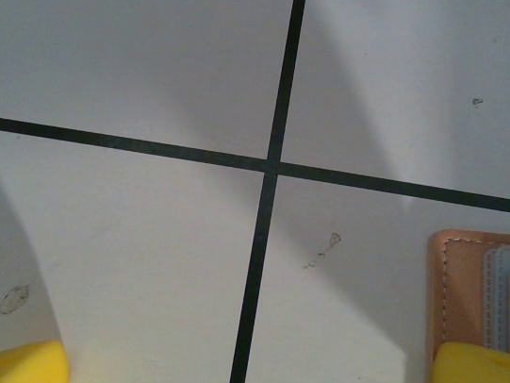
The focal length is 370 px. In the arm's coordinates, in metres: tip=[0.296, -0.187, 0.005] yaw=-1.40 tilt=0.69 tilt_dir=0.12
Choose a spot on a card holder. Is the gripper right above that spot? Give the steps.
Card holder: pixel (456, 251)
Where the gripper would land: (251, 360)
Offset right in the picture ≈ 0.055 m
Offset up in the picture ≈ 0.027 m
Picture right, in the arm's axes = (cos(yaw), sin(yaw)) = (cos(-1.40), sin(-1.40)) = (0.170, -0.985)
Picture up, in the arm's axes = (-sin(yaw), cos(yaw)) = (0.985, 0.170)
Move = offset right × picture right + offset up × picture up = 0.055 × (0.170, -0.985) + 0.027 × (0.985, 0.170) = (0.036, -0.050) m
Goal = tip + move = (0.296, -0.187) + (0.036, -0.050) = (0.332, -0.237) m
Distance to move = √(0.036² + (-0.050)²) = 0.062 m
Lined up (within 0.02 m)? 0.062 ≥ 0.02, so no
